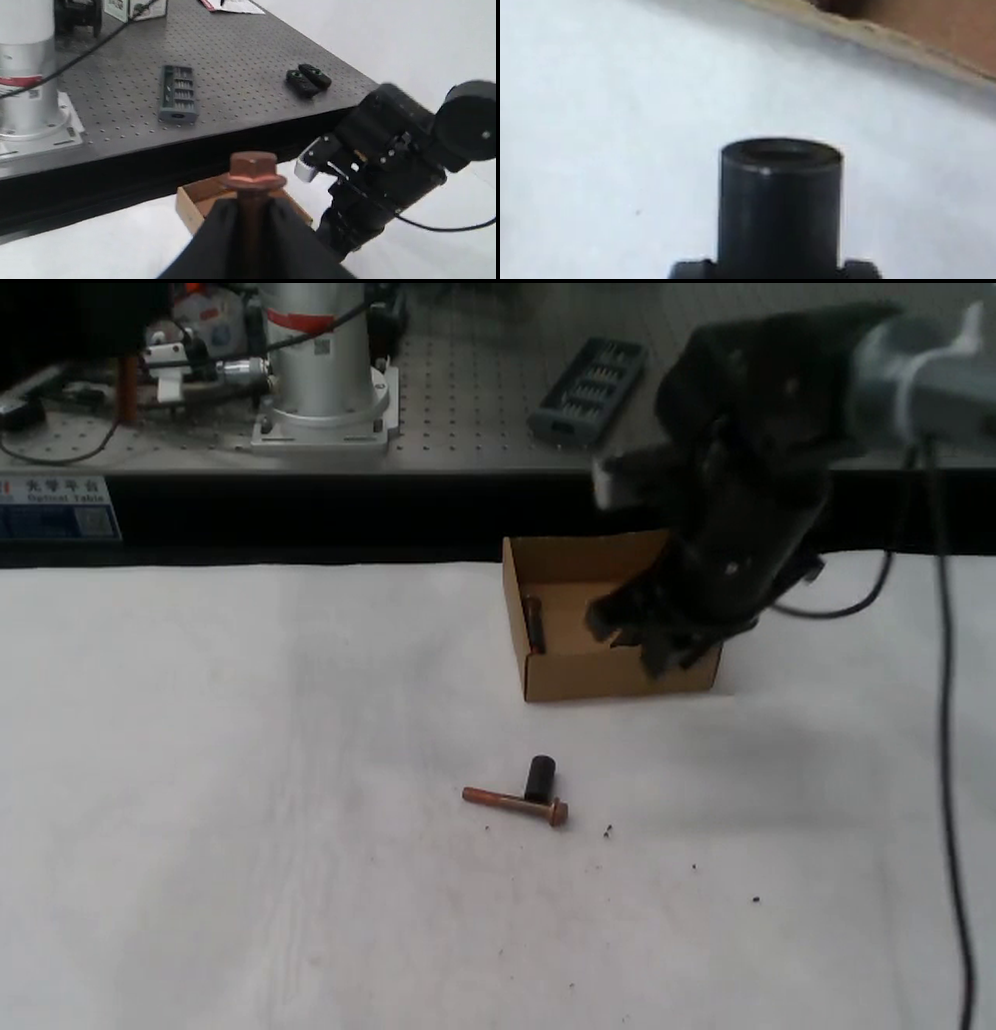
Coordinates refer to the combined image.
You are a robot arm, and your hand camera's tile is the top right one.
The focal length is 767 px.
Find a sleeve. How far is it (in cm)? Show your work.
Pixel: (778, 203)
Opposite edges: (712, 266), (837, 271)
Apparent span = sqrt((837 - 712)**2 + (271 - 266)**2) = 125 px
Physical span ~ 1.8 cm
Distance from the camera = focal length * physical span / apparent span = 767 * 1.8 / 125 = 11.0 cm
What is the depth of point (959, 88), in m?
0.210
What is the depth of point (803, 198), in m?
0.107
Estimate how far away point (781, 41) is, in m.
0.209
